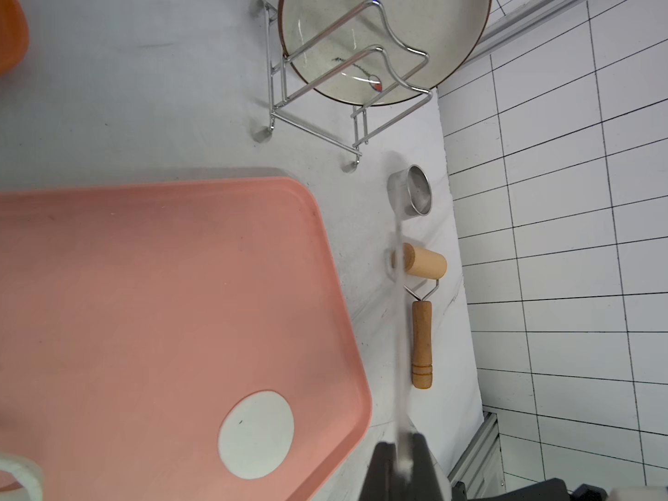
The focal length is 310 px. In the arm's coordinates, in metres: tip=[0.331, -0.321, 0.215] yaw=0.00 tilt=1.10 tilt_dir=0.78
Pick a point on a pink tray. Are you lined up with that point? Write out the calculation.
Pink tray: pixel (123, 307)
Where the gripper would land if lowered straight down: (145, 395)
Gap right in the image ≈ -0.020 m
Gap up in the image ≈ 0.053 m
Image right, in the arm's axes = (cos(yaw), sin(yaw)) = (cos(0.00), sin(0.00)) = (1.000, 0.000)
Image up, in the arm's axes = (-sin(yaw), cos(yaw)) = (0.000, 1.000)
Move = gap right * image right + gap up * image up = -0.020 * (1.000, 0.000) + 0.053 * (0.000, 1.000) = (-0.020, 0.053) m
New position = tip + move = (0.331, -0.321) + (-0.020, 0.053) = (0.311, -0.268) m
Length of the move = sqrt((-0.020)^2 + 0.053^2) = 0.057 m
Lined up (within 0.02 m)? 0.057 >= 0.02, so no
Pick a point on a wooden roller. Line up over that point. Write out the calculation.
Wooden roller: pixel (423, 263)
Where the gripper would land if lowered straight down: (145, 395)
Gap right in the image ≈ 0.301 m
Gap up in the image ≈ 0.137 m
Image right, in the arm's axes = (cos(yaw), sin(yaw)) = (cos(0.00), sin(0.00)) = (1.000, 0.000)
Image up, in the arm's axes = (-sin(yaw), cos(yaw)) = (0.000, 1.000)
Move = gap right * image right + gap up * image up = 0.301 * (1.000, 0.000) + 0.137 * (0.000, 1.000) = (0.301, 0.137) m
New position = tip + move = (0.331, -0.321) + (0.301, 0.137) = (0.632, -0.184) m
Length of the move = sqrt(0.301^2 + 0.137^2) = 0.331 m
Already lined up (within 0.02 m)? 0.331 >= 0.02, so no
